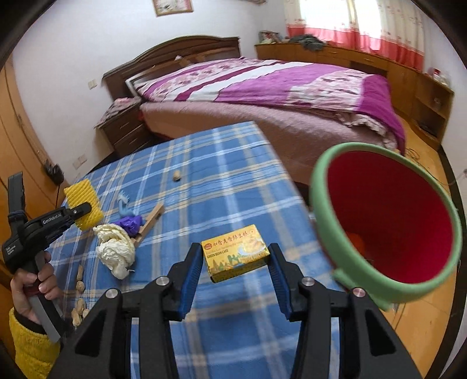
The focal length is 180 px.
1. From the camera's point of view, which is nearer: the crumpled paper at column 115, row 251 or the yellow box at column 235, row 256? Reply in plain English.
Looking at the crumpled paper at column 115, row 251 and the yellow box at column 235, row 256, what sits nearer the lens is the yellow box.
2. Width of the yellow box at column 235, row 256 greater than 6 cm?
No.
